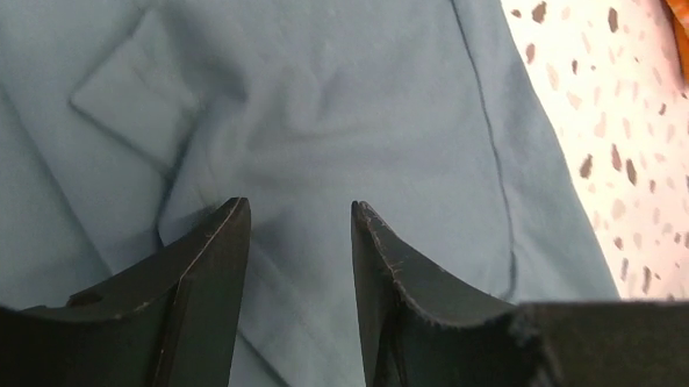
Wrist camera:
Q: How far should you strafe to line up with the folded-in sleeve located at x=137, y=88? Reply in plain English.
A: 5.3 centimeters to the left, more or less.
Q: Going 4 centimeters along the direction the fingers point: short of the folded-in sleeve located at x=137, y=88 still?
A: no
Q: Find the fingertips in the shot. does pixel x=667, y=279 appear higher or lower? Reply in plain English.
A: Pixel x=667, y=279 is lower in the shot.
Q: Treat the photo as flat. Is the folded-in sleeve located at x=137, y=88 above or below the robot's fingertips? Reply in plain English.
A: The folded-in sleeve located at x=137, y=88 appears above the robot's fingertips in the photo.
